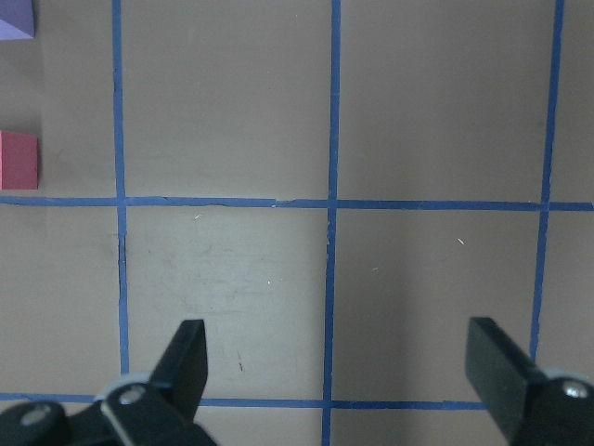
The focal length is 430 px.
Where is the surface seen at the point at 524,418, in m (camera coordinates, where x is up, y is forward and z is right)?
(-0.045, 0.099, 0.050)

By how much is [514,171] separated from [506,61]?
0.120 metres

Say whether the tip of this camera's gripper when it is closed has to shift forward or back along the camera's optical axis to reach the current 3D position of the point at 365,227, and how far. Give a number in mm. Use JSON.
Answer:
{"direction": "forward", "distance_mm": 334}

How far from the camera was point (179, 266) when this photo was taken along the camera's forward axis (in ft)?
1.640

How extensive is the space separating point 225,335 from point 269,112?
26.1cm

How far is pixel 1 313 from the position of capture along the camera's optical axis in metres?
0.507

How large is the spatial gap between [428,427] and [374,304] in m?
0.165

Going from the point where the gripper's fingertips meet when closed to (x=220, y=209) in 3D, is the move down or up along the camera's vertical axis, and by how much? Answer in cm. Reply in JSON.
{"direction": "up", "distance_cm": 5.2}

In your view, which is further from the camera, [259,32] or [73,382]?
[73,382]

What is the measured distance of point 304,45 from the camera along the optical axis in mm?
473

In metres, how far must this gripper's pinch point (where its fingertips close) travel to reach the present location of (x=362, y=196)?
0.341

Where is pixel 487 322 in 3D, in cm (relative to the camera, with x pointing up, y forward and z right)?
(-3.2, 13.6, 5.7)

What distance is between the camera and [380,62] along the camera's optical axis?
18.67 inches

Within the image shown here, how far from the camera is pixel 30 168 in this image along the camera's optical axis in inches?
18.83

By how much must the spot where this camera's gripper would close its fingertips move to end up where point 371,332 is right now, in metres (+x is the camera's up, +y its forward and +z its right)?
(-0.090, 0.347, 0.067)

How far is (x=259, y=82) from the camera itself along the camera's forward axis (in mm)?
478

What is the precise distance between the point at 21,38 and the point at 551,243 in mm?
635

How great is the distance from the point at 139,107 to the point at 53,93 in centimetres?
9.7

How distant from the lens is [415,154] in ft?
1.588

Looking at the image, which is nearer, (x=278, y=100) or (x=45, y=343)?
(x=278, y=100)

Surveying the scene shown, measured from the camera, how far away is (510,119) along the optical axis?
479mm

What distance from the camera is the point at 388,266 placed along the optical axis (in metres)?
0.497

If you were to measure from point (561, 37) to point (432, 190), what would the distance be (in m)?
0.213

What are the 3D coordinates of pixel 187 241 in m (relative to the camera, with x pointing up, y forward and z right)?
(-0.022, 0.497, -0.133)

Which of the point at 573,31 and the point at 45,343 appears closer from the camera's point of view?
the point at 573,31
